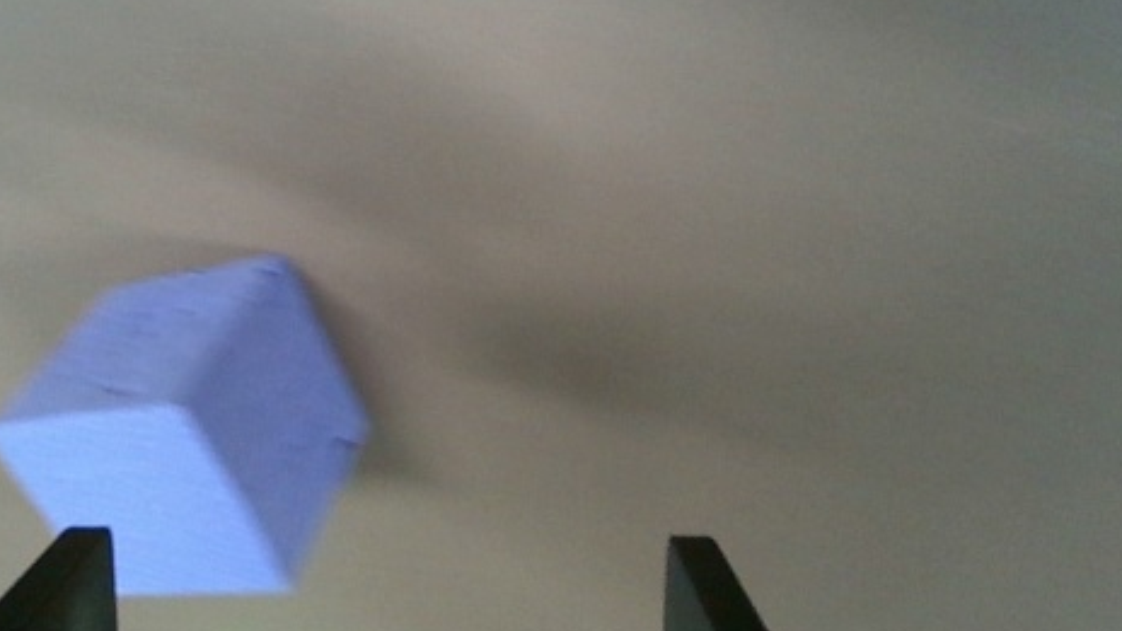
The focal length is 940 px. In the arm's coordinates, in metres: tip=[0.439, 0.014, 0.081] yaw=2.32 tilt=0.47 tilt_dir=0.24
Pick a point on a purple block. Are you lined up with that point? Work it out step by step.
Purple block: at (192, 424)
Going straight down, the gripper lands at: (492, 305)
Gap right in the picture ≈ -0.055 m
Gap up in the picture ≈ -0.001 m
Picture right, in the arm's axes = (cos(yaw), sin(yaw)) = (cos(2.32), sin(2.32)) = (-0.681, 0.732)
Picture up, in the arm's axes = (-sin(yaw), cos(yaw)) = (-0.732, -0.681)
Move = gap right * picture right + gap up * picture up = -0.055 * (-0.681, 0.732) + (-0.001) * (-0.732, -0.681) = (0.038, -0.040) m
Goal = tip + move = (0.439, 0.014) + (0.038, -0.040) = (0.477, -0.026) m
Length of the move = sqrt(0.038^2 + (-0.040)^2) = 0.055 m
Lined up (within 0.02 m)? 0.055 >= 0.02, so no
